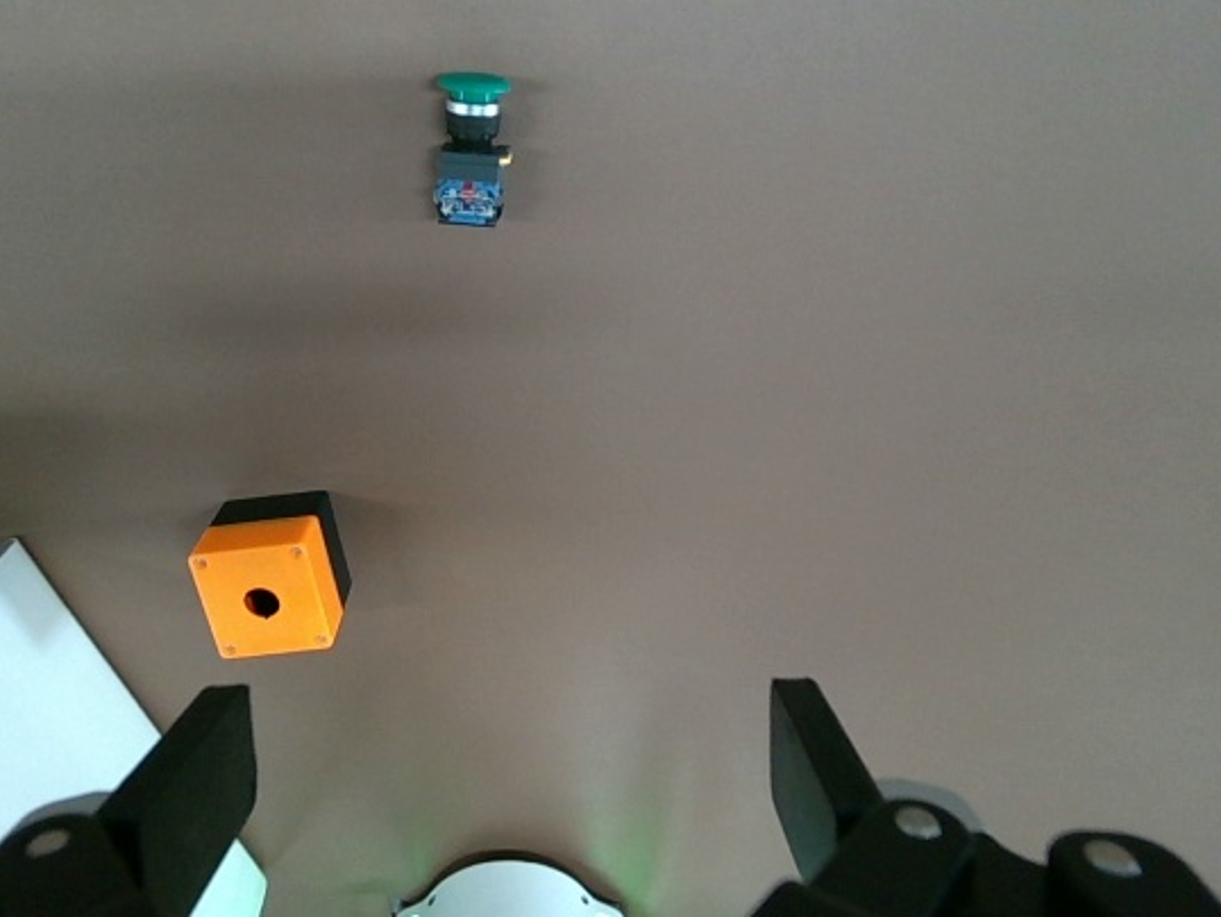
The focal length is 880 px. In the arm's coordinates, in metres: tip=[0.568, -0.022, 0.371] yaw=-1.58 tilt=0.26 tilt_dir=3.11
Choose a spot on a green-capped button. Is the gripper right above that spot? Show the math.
Green-capped button: pixel (466, 87)
Spot straight below the gripper: (548, 240)
Gap right in the image ≈ -0.040 m
Gap up in the image ≈ 0.087 m
Image right, in the arm's axes = (cos(yaw), sin(yaw)) = (cos(-1.58), sin(-1.58)) = (-0.009, -1.000)
Image up, in the arm's axes = (-sin(yaw), cos(yaw)) = (1.000, -0.009)
Move = gap right × image right + gap up × image up = -0.040 × (-0.009, -1.000) + 0.087 × (1.000, -0.009) = (0.087, 0.039) m
Target = tip + move = (0.568, -0.022) + (0.087, 0.039) = (0.655, 0.017) m
Distance to move = √(0.087² + 0.039²) = 0.095 m
Lined up (within 0.02 m)? 0.095 ≥ 0.02, so no
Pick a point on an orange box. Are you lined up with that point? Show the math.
Orange box: pixel (271, 575)
Spot straight below the gripper: (548, 240)
Gap right in the image ≈ -0.167 m
Gap up in the image ≈ -0.188 m
Image right, in the arm's axes = (cos(yaw), sin(yaw)) = (cos(-1.58), sin(-1.58)) = (-0.009, -1.000)
Image up, in the arm's axes = (-sin(yaw), cos(yaw)) = (1.000, -0.009)
Move = gap right × image right + gap up × image up = -0.167 × (-0.009, -1.000) + (-0.188) × (1.000, -0.009) = (-0.186, 0.169) m
Target = tip + move = (0.568, -0.022) + (-0.186, 0.169) = (0.382, 0.147) m
Distance to move = √((-0.186)² + 0.169²) = 0.251 m
Lined up (within 0.02 m)? 0.251 ≥ 0.02, so no
